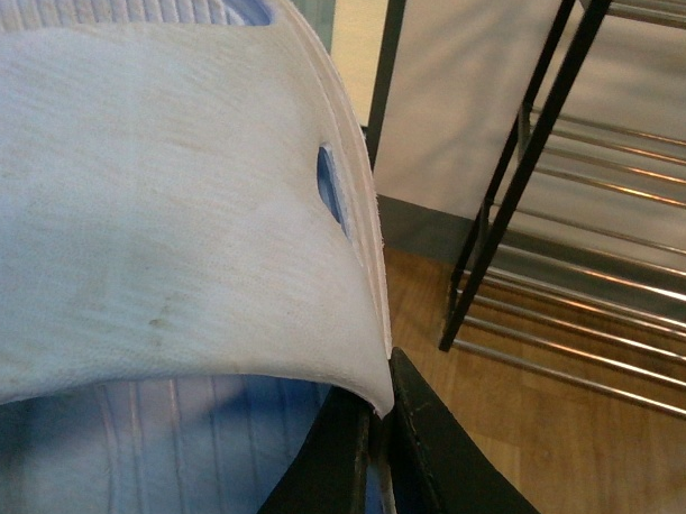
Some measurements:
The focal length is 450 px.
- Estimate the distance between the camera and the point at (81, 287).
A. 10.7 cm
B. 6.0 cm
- B.
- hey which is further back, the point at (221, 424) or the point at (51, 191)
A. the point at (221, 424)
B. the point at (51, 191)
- A.
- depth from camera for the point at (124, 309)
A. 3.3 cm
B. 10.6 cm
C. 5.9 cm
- C.
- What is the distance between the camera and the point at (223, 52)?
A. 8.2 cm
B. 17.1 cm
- A.
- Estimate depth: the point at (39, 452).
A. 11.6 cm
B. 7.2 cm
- A.
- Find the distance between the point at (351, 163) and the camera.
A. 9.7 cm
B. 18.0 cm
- A.
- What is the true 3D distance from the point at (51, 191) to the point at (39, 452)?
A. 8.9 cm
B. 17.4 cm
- A.
